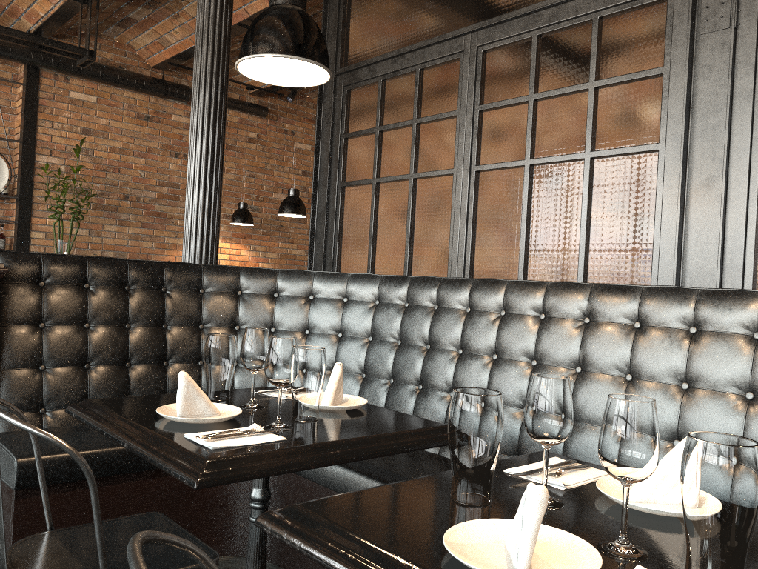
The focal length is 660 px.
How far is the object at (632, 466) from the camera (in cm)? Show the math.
Endpoints: (628, 394), (628, 560)
True size ≈ 26.3 cm
Apparent size = 560 - 394 = 166 px
Depth = focal length × true size / apparent size = 660 × 26.3 / 166 = 104.6 cm
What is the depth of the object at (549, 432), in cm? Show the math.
Endpoints: (548, 373), (548, 509)
True size ≈ 26.2 cm
Apparent size = 509 - 373 = 136 px
Depth = focal length × true size / apparent size = 660 × 26.2 / 136 = 127.1 cm
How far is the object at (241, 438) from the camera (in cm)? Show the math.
Endpoints: (184, 434), (285, 439)
True size ≈ 25.3 cm
Apparent size = √((285 - 184)² + (439 - 434)²) = 101 px
Depth = focal length × true size / apparent size = 660 × 25.3 / 101 = 165.3 cm
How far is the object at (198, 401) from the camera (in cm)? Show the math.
Endpoints: (178, 373), (240, 413)
True size ≈ 20.6 cm
Apparent size = √((240 - 178)² + (413 - 373)²) = 74 px
Depth = focal length × true size / apparent size = 660 × 20.6 / 74 = 183.7 cm
